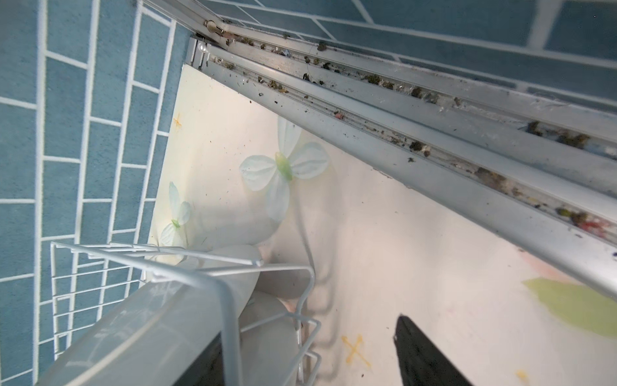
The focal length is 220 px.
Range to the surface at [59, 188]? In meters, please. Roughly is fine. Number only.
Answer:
0.34
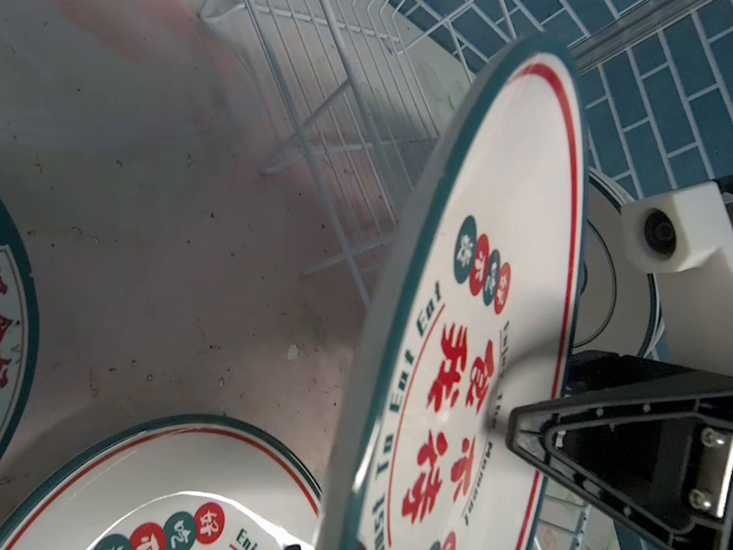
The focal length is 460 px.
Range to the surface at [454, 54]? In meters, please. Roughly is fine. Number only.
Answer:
0.74
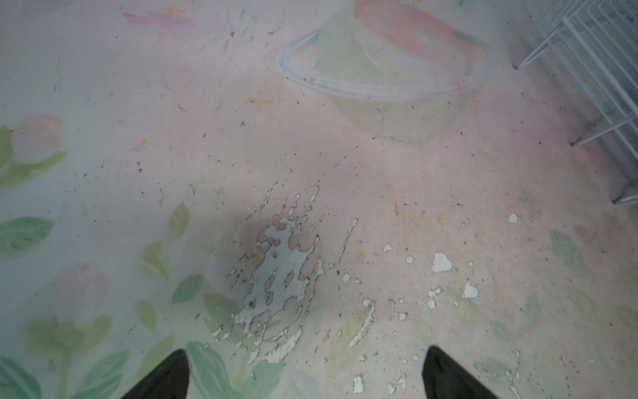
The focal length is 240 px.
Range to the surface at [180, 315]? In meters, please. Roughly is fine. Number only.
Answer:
0.17
